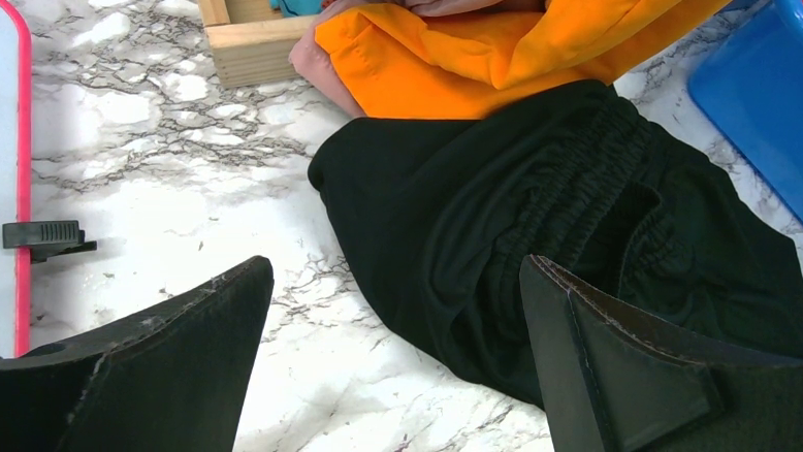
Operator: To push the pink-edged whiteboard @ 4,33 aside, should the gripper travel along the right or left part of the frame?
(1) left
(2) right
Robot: 1
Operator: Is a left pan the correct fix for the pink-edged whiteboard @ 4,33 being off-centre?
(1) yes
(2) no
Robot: 1
